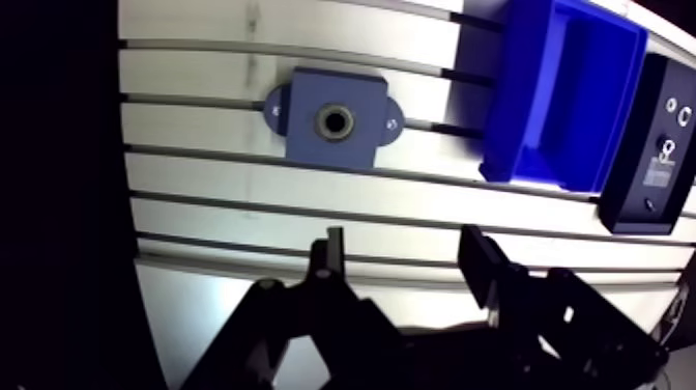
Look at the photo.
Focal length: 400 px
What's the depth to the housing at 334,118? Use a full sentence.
From where the picture was taken, the housing at 334,118 is about 12.4 in away.
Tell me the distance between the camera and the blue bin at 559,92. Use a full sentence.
The blue bin at 559,92 has a depth from the camera of 12.6 in.
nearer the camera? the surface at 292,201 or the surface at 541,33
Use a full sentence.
Of the surface at 292,201 and the surface at 541,33, nearest the camera position is the surface at 541,33.
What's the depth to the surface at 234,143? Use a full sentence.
In camera coordinates, the surface at 234,143 has a depth of 13.6 in.
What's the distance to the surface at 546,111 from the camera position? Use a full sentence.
Along the camera's viewing axis, the surface at 546,111 is 13.1 in out.
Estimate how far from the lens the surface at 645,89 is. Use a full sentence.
The distance from the camera to the surface at 645,89 is 12.1 in.
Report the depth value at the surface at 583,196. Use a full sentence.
The surface at 583,196 has a depth from the camera of 15.2 in.
